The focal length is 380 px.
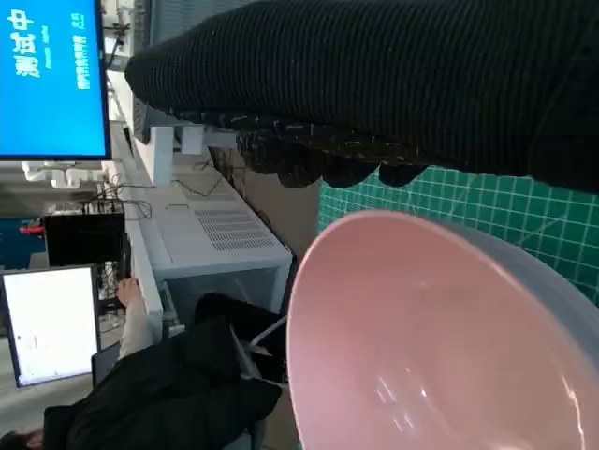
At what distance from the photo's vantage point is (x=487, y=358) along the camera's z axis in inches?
6.22

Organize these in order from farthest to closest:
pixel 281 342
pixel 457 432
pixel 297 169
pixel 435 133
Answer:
pixel 281 342
pixel 457 432
pixel 297 169
pixel 435 133

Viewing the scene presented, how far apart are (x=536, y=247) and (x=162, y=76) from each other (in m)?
0.26

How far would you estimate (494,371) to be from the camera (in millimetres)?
156

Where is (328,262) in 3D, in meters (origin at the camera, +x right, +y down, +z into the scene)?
(0.013, 0.017, 0.165)

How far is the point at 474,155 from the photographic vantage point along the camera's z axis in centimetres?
5.7

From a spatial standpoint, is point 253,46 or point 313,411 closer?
point 253,46

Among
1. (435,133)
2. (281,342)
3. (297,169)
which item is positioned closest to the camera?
(435,133)

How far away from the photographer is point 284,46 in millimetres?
67

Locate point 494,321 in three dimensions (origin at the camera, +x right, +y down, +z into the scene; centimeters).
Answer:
(7.9, 3.9, 15.0)

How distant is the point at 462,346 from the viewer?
167mm

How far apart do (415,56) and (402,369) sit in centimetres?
16.7

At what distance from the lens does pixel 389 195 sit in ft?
1.20

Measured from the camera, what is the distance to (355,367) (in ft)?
0.63

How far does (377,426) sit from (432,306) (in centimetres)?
7.0

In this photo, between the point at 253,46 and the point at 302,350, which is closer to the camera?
the point at 253,46

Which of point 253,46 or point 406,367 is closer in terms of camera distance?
point 253,46

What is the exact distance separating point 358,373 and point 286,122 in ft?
0.52

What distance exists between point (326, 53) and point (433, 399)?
17.5 centimetres

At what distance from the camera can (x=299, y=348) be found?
0.19m

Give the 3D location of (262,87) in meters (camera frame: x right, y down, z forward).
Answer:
(-0.007, -0.025, 0.070)

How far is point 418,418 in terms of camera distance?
0.18 metres

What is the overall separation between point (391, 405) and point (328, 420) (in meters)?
0.03
